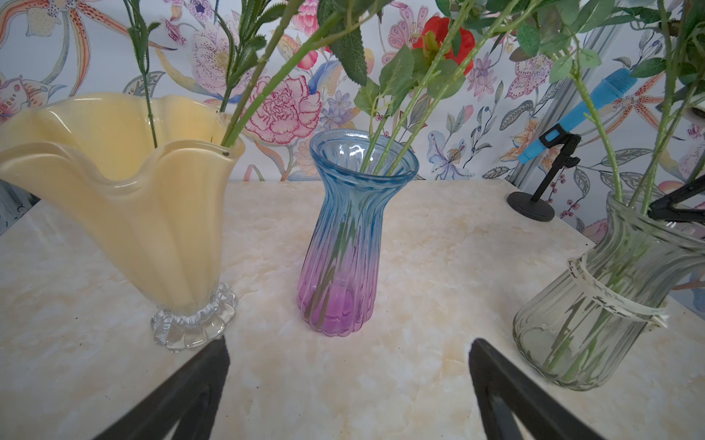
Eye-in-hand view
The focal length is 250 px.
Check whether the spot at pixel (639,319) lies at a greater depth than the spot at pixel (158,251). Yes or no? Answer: yes
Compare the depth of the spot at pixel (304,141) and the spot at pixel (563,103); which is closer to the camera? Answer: the spot at pixel (304,141)
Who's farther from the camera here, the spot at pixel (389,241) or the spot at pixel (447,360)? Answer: the spot at pixel (389,241)
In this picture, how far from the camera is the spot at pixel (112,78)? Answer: ~0.397 m
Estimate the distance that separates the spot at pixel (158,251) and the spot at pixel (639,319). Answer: ~0.445 m
